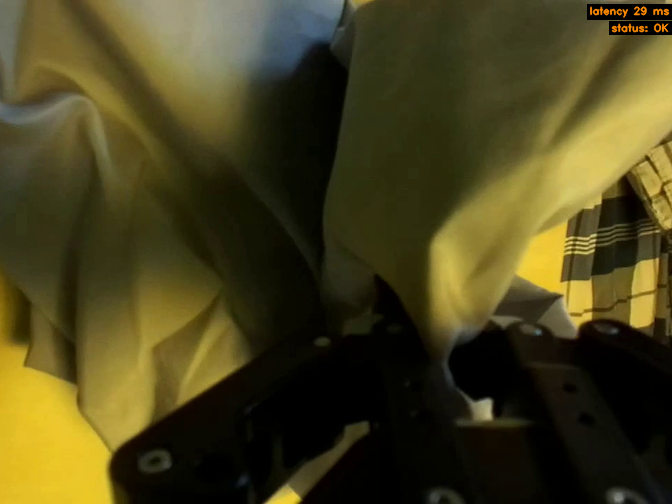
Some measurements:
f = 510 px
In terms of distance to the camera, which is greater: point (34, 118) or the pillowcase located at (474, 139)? Point (34, 118).
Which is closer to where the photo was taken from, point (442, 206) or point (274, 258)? Point (442, 206).
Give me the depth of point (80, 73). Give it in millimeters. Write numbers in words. One hundred fifty-eight millimetres.
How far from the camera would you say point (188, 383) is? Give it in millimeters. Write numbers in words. One hundred seventy-two millimetres.
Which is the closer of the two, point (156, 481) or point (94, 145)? Point (156, 481).
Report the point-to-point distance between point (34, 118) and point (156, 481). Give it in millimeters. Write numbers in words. One hundred twenty-seven millimetres.
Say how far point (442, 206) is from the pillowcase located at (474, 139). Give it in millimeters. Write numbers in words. Eighteen millimetres.
